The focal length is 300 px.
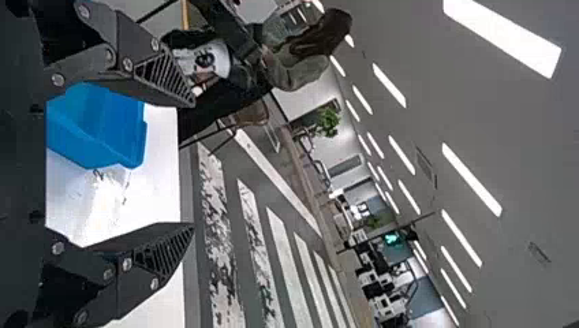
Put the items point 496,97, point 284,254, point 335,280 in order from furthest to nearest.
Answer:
point 335,280 > point 284,254 > point 496,97

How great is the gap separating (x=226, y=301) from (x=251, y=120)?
1413 mm

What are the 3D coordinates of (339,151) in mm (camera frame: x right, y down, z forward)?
(1266, -325, 8212)

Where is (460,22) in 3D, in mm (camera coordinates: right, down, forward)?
(1536, -1288, 2696)

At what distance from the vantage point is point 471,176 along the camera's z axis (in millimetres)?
3999

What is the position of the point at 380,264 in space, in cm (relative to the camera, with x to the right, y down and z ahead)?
(240.4, 281.9, 818.4)

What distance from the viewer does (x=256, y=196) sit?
3.844 m

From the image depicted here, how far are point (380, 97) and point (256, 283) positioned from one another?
16.108ft

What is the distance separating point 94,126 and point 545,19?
9.042 ft

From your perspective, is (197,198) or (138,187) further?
(197,198)

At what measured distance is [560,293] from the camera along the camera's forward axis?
10.374ft

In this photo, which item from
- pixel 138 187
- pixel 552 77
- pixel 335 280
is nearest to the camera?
pixel 138 187

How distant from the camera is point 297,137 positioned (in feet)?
26.436

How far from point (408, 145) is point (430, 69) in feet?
7.262

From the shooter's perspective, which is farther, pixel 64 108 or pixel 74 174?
pixel 64 108

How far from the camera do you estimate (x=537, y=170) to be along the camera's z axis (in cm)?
273.0

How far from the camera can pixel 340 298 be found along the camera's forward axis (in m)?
5.786

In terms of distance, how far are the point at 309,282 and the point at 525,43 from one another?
3.665m

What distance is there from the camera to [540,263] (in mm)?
3299

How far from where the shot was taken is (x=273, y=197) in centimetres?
468.4

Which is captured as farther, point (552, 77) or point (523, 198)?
point (523, 198)

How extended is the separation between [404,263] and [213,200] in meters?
7.542

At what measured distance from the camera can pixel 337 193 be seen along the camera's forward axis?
8.411 m
